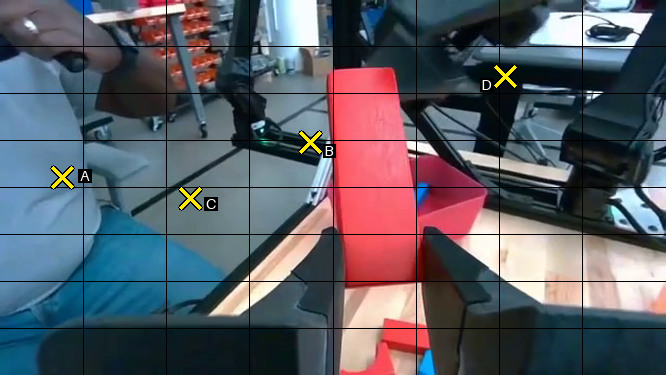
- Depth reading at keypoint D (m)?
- 0.761 m.
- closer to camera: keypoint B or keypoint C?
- Keypoint B.
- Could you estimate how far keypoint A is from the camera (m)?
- 0.595 m.
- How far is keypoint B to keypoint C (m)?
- 1.557 m.
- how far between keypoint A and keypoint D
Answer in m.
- 0.917 m.
